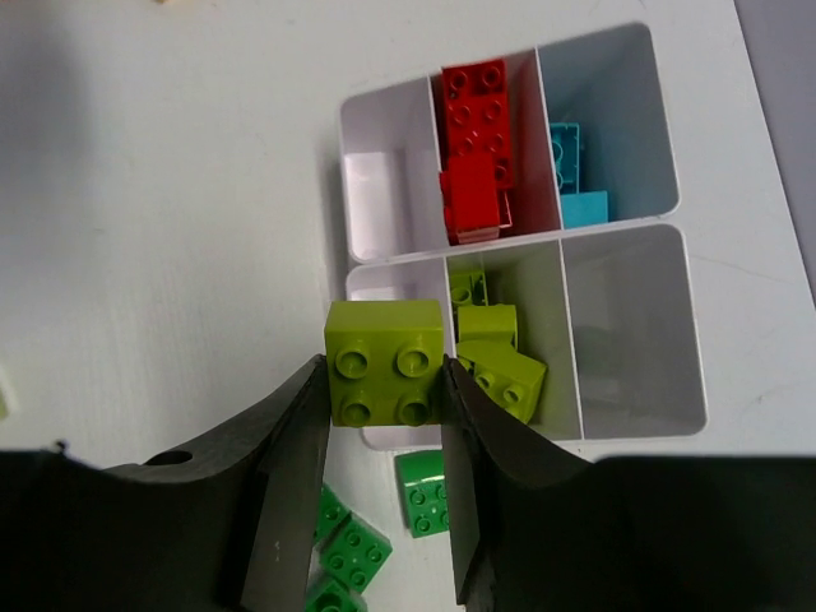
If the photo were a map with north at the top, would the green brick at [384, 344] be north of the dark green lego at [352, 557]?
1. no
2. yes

2

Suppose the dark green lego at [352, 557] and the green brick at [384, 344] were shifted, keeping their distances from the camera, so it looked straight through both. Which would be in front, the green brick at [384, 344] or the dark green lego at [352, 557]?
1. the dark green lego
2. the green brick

2

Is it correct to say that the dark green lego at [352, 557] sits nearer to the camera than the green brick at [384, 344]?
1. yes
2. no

2

